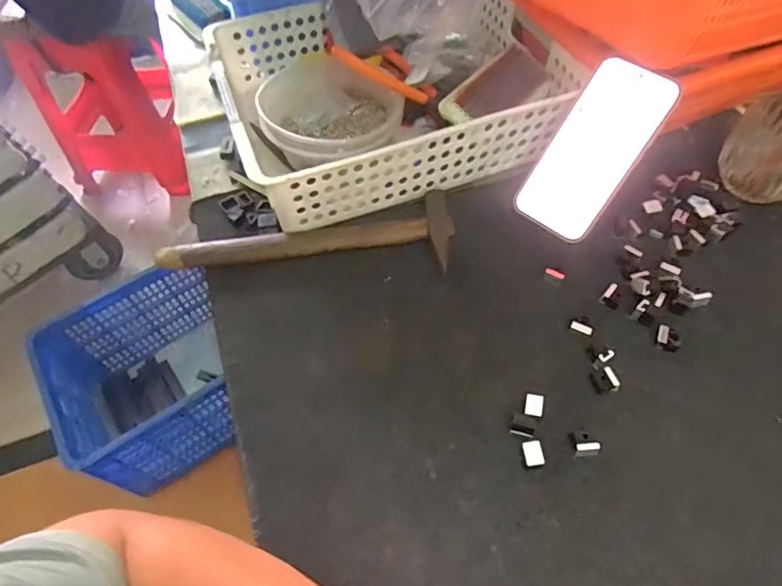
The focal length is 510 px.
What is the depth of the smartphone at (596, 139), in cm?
46.9
